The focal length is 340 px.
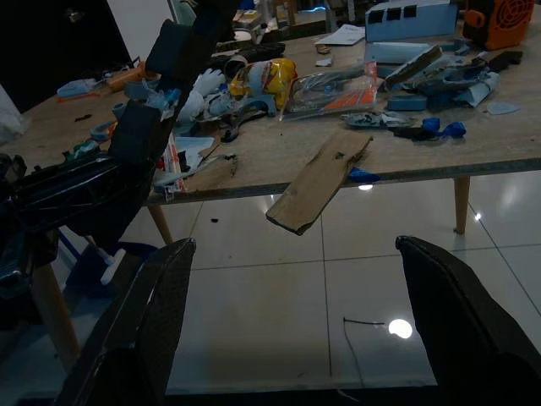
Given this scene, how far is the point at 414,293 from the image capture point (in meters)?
0.098

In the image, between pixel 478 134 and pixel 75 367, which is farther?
pixel 478 134

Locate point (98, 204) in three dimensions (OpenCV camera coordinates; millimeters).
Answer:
(-91, 3, 182)

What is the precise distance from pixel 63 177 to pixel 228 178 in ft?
0.698

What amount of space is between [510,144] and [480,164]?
4.1 cm

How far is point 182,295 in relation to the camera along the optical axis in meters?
0.096

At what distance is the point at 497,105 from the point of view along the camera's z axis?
1.276ft

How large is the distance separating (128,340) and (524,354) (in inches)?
2.88

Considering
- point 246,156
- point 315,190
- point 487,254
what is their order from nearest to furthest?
1. point 315,190
2. point 246,156
3. point 487,254

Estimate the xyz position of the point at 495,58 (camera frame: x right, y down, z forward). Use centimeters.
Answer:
(31.8, -19.7, 48.5)

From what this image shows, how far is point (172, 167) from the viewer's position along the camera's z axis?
38.9 cm

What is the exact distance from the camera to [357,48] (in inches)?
27.93

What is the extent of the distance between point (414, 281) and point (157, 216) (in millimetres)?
1189

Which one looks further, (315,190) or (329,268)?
(329,268)

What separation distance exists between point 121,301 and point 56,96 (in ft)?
3.478

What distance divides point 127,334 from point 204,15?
0.209m

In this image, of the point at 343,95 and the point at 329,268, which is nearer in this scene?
the point at 343,95

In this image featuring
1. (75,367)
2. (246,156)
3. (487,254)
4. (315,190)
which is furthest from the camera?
(487,254)

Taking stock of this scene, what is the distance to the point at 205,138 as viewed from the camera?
1.535 ft

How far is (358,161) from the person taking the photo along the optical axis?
13.86 inches

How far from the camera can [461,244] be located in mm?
1079

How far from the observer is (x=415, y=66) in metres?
0.438

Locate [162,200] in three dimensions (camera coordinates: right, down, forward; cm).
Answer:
(-12.0, 0.1, 38.4)
